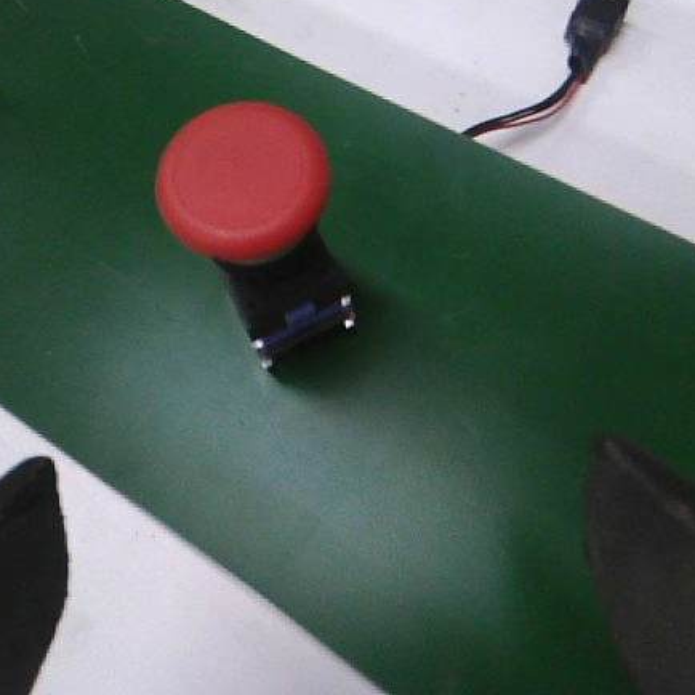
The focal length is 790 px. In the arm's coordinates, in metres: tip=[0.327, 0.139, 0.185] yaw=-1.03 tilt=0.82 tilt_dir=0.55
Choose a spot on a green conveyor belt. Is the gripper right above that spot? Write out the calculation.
Green conveyor belt: at (389, 482)
Spot straight below the gripper: (341, 584)
Gap right in the picture ≈ 0.014 m
Gap up in the picture ≈ 0.025 m
Picture right, in the arm's axes = (cos(yaw), sin(yaw)) = (cos(-1.03), sin(-1.03)) = (0.515, -0.857)
Picture up, in the arm's axes = (-sin(yaw), cos(yaw)) = (0.857, 0.515)
Move = gap right * picture right + gap up * picture up = 0.014 * (0.515, -0.857) + 0.025 * (0.857, 0.515) = (0.029, 0.001) m
Goal = tip + move = (0.327, 0.139) + (0.029, 0.001) = (0.356, 0.140) m
Distance to move = sqrt(0.029^2 + 0.001^2) = 0.029 m
Lined up (within 0.02 m)? 0.029 >= 0.02, so no
